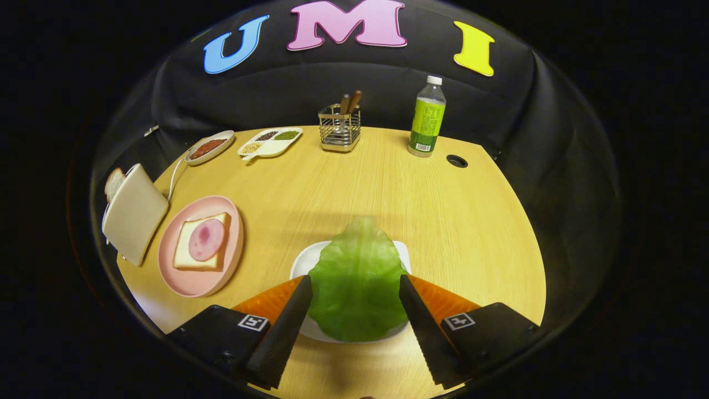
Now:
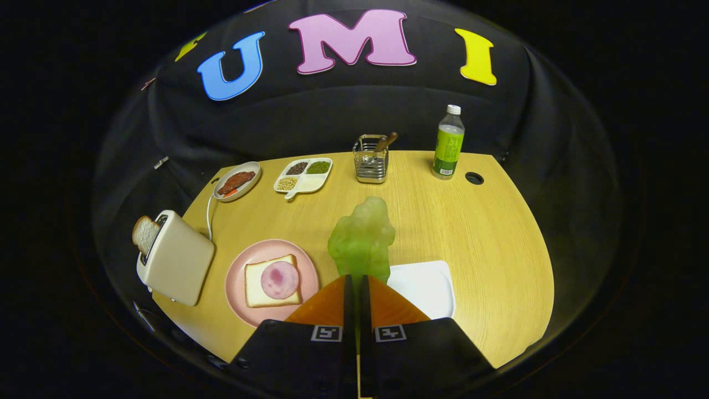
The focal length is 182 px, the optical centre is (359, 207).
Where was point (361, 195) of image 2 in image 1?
[321, 162]
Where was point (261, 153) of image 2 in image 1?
[241, 125]
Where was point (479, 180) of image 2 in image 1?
[463, 164]
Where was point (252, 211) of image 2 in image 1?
[212, 175]
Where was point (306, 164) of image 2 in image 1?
[276, 132]
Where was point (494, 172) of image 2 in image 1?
[482, 160]
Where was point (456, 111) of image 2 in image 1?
[437, 81]
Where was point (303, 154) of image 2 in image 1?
[279, 126]
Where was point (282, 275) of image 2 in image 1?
[209, 233]
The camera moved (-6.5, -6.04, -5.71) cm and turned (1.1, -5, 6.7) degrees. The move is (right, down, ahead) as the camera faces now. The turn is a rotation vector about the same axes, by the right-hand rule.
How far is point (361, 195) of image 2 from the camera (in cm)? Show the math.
Same point in image 1: (321, 162)
Lens distortion: too large to triangulate
Depth by eye ≈ 43.6 cm
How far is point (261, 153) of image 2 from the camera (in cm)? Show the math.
Same point in image 1: (241, 125)
Lens distortion: too large to triangulate
Depth by eye ≈ 66.1 cm
